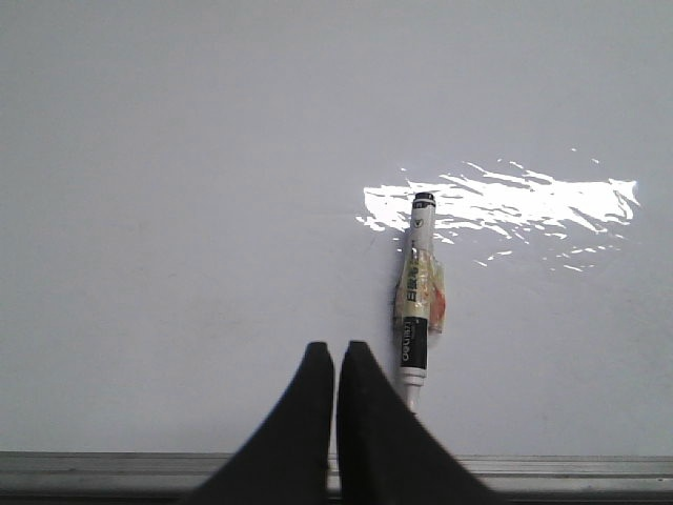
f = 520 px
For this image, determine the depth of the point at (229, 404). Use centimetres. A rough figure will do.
About 30 centimetres.

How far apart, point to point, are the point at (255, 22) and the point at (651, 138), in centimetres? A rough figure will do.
About 31 centimetres.

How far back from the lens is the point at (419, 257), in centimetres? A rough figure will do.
About 31 centimetres.

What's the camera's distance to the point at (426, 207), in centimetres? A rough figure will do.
About 32 centimetres.

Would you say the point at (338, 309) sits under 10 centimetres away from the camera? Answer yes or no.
No.

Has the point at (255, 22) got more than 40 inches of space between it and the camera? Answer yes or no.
No.

